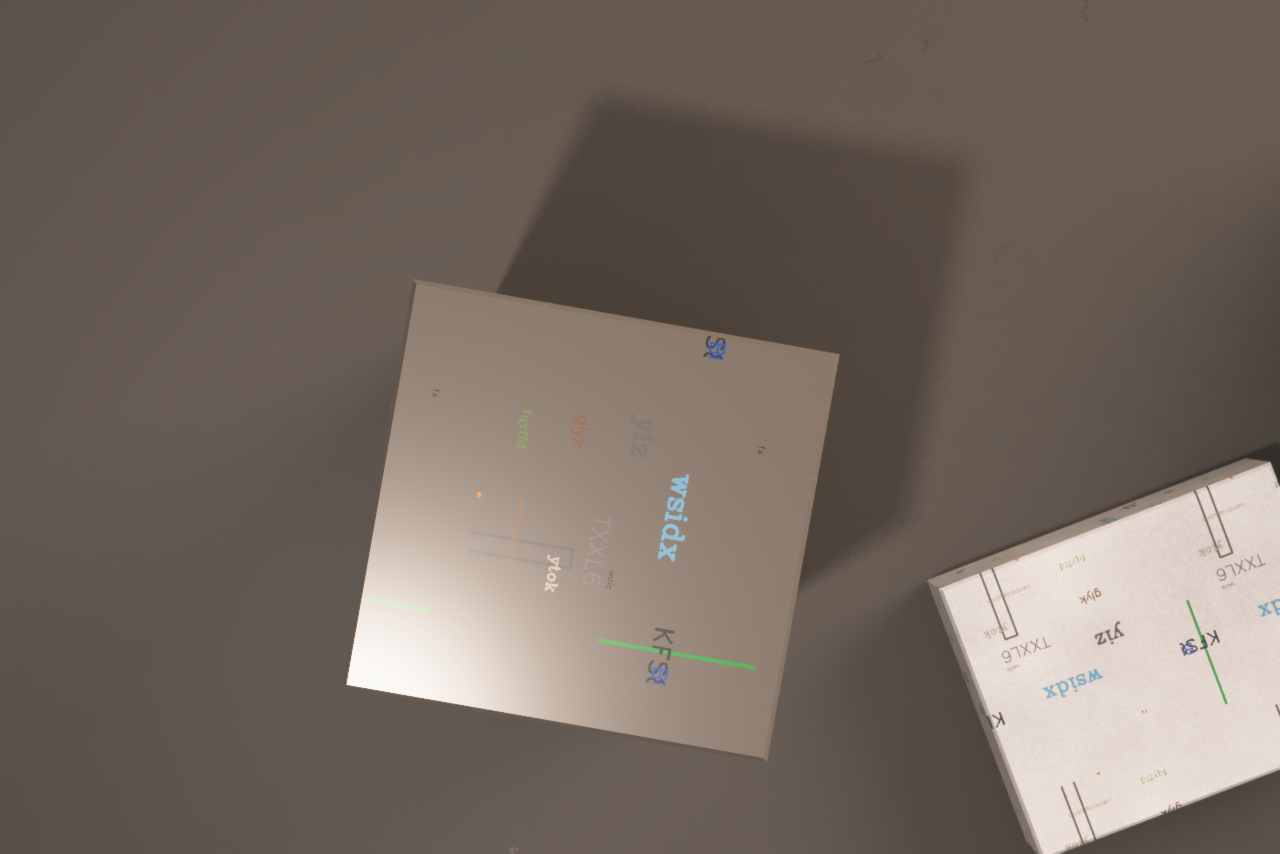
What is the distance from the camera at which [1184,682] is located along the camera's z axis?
618mm

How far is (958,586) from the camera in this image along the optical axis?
2.026ft

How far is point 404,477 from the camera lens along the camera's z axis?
433 millimetres

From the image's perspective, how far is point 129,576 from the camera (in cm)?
64.5

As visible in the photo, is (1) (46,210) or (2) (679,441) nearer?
(2) (679,441)

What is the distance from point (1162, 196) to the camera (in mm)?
642

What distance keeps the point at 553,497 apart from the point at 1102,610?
0.225 m

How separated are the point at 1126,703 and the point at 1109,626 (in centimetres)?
1.9

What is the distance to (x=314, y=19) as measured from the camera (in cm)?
64.2

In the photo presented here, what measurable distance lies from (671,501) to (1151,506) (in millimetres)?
220

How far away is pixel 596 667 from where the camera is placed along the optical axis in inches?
17.09

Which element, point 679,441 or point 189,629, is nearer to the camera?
point 679,441

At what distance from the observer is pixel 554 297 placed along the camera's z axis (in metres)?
0.643

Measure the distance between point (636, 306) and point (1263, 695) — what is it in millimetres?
179

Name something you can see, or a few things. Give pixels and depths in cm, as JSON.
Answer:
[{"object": "box", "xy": [590, 520], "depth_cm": 43.3}]

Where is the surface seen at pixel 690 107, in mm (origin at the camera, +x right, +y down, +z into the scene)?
(13, -79, 642)

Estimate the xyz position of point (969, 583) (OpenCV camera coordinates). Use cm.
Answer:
(7.9, 3.7, 61.7)
